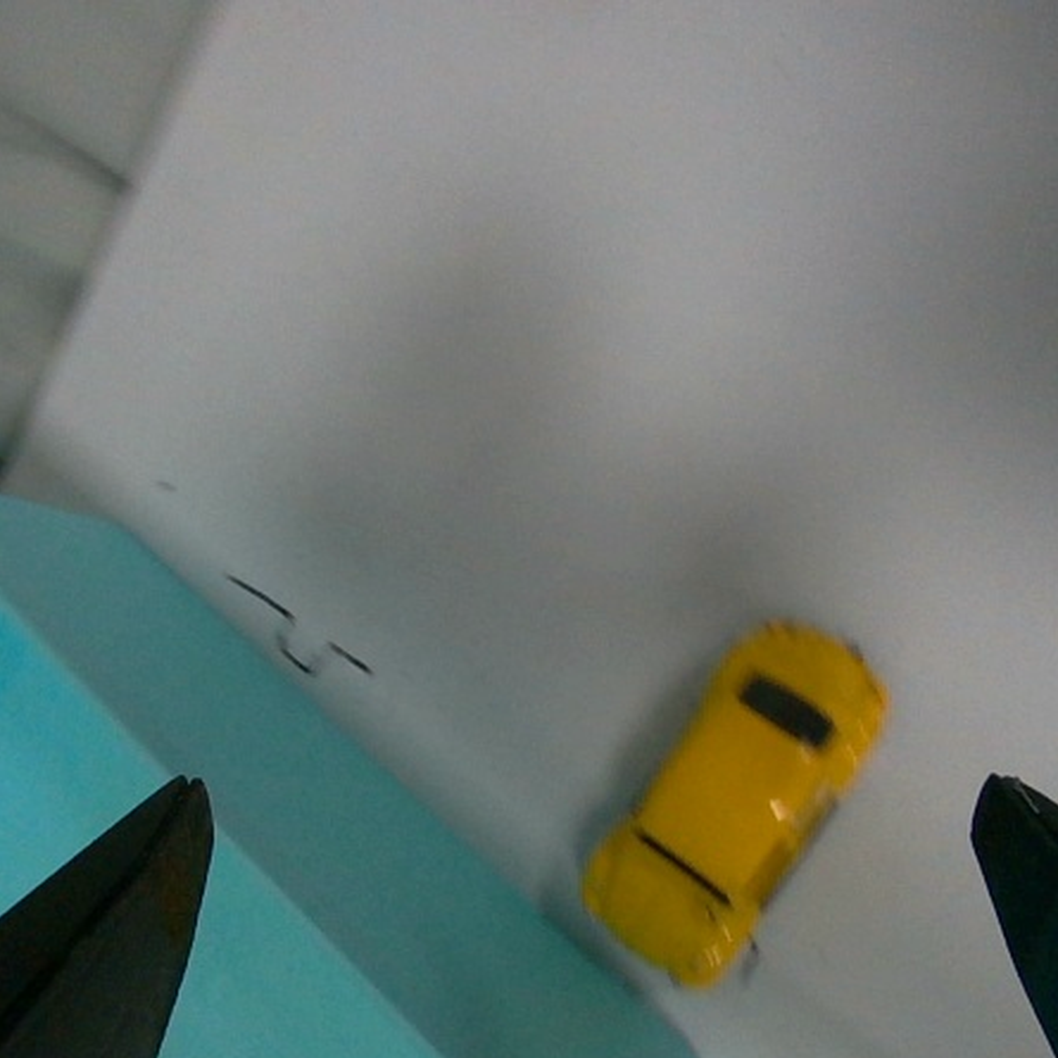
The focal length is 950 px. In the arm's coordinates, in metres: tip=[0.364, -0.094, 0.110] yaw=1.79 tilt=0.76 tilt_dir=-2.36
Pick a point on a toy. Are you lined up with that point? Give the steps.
Toy: at (742, 797)
Going straight down, the gripper lands at: (789, 726)
Error right in the picture: about -0.011 m
Error up in the picture: about -0.018 m
Picture right, in the arm's axes = (cos(yaw), sin(yaw)) = (cos(1.79), sin(1.79)) = (-0.217, 0.976)
Picture up, in the arm's axes = (-sin(yaw), cos(yaw)) = (-0.976, -0.217)
Move = error right * picture right + error up * picture up = -0.011 * (-0.217, 0.976) + (-0.018) * (-0.976, -0.217) = (0.020, -0.007) m
New position = tip + move = (0.364, -0.094) + (0.020, -0.007) = (0.384, -0.101) m
Distance to move = sqrt(0.020^2 + (-0.007)^2) = 0.021 m
Lined up (within 0.02 m)? 0.021 >= 0.02, so no
